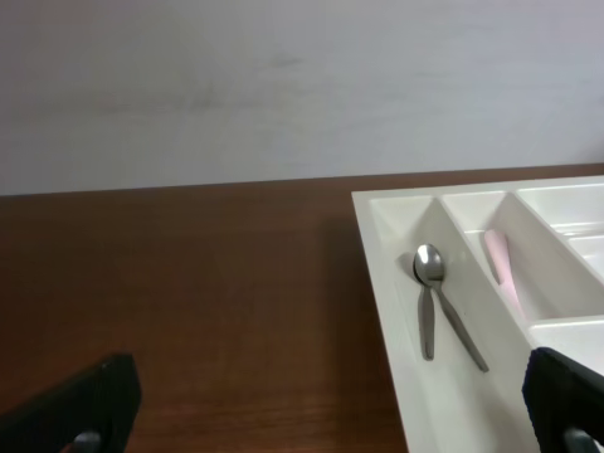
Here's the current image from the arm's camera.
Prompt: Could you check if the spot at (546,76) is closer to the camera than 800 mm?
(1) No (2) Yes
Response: (2)

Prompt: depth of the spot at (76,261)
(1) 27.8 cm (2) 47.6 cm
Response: (2)

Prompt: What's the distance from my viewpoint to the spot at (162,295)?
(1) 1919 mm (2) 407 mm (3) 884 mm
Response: (2)

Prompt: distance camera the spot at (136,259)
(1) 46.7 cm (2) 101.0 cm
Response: (1)

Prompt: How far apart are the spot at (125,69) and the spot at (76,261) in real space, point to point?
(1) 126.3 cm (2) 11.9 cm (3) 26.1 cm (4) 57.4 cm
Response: (3)

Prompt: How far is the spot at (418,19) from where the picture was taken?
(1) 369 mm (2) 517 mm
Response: (2)

